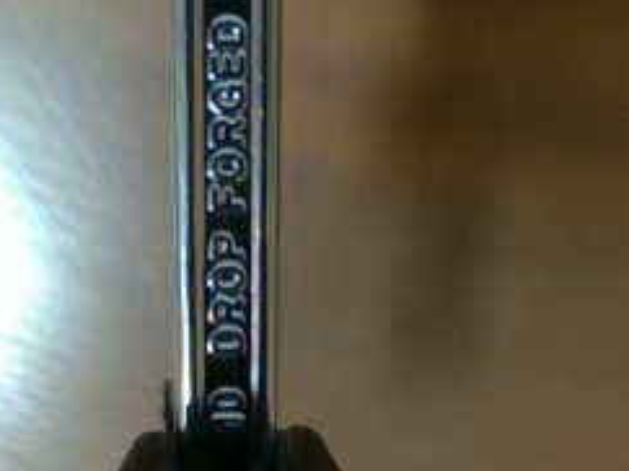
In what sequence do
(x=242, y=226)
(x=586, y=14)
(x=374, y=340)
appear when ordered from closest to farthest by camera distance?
(x=242, y=226) < (x=586, y=14) < (x=374, y=340)

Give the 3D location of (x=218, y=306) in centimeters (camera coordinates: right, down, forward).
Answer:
(-0.9, 0.7, 8.1)

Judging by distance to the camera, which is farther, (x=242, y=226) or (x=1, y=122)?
(x=1, y=122)

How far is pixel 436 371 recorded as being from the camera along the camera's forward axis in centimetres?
15.2

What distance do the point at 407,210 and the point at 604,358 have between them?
0.04 metres

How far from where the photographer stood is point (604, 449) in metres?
0.16

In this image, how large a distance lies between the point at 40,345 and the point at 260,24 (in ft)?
0.31

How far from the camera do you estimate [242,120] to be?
3.02 inches

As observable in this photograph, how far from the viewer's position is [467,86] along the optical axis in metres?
0.13

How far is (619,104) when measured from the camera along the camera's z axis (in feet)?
0.43

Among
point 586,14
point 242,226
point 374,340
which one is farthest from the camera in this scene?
point 374,340

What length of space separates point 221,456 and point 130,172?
0.07 meters

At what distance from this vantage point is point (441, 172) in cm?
13.6

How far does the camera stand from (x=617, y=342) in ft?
0.49

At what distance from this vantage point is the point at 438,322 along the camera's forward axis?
0.484ft

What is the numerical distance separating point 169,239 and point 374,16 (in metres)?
0.05

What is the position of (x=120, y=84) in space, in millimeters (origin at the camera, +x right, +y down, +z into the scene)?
(-31, -24, 129)

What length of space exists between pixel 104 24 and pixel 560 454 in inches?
4.33

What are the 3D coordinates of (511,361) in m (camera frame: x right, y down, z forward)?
(0.033, 0.021, 0.151)

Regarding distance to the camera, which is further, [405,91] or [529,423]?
[529,423]

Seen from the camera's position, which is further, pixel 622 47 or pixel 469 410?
pixel 469 410

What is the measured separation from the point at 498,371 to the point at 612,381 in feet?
0.06

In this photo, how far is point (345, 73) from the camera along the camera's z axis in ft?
0.42
